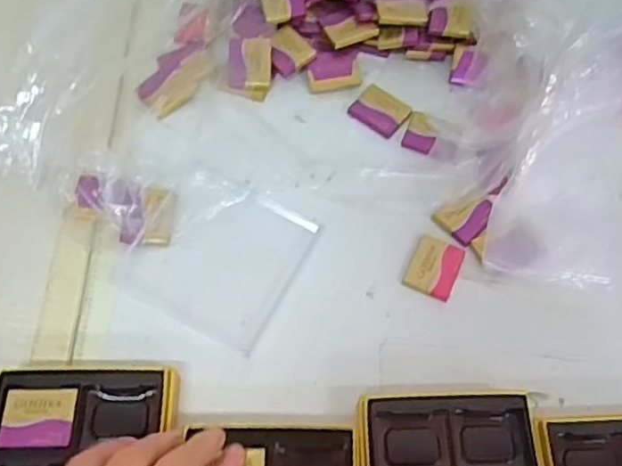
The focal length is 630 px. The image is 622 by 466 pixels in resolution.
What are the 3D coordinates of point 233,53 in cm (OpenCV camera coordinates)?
(-5.9, -13.7, 48.6)

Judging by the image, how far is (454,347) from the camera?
0.400 m

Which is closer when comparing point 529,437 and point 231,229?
point 529,437

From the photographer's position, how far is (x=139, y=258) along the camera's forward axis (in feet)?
1.383

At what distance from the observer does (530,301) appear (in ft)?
1.331

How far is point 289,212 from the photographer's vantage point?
0.436 m

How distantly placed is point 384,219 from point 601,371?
170 millimetres

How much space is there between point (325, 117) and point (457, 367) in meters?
0.208

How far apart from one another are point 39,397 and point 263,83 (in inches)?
10.31

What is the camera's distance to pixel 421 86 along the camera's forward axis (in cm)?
48.7

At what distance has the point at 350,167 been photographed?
1.490 feet

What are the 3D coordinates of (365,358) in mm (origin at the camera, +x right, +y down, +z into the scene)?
(35, 79, 396)

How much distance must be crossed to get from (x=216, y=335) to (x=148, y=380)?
0.177ft

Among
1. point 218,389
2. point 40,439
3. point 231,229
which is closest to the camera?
point 40,439

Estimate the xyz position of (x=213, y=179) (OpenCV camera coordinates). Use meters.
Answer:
(-0.068, -0.037, 0.446)

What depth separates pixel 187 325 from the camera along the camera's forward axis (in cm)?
40.3

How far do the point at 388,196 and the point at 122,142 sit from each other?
194mm

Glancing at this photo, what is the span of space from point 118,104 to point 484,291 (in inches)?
11.67

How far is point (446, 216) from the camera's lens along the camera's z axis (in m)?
0.434

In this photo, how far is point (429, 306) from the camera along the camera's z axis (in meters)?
0.411

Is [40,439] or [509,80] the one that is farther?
[509,80]

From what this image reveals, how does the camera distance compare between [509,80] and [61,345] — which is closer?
[61,345]

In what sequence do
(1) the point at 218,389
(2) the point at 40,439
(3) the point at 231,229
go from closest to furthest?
1. (2) the point at 40,439
2. (1) the point at 218,389
3. (3) the point at 231,229
